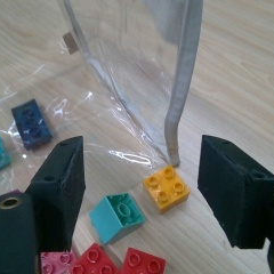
- gripper opening for the yellow brick @ <166, 187>: 1.2 in
- distance from camera to the yellow brick @ <166, 187>: 8.8 in
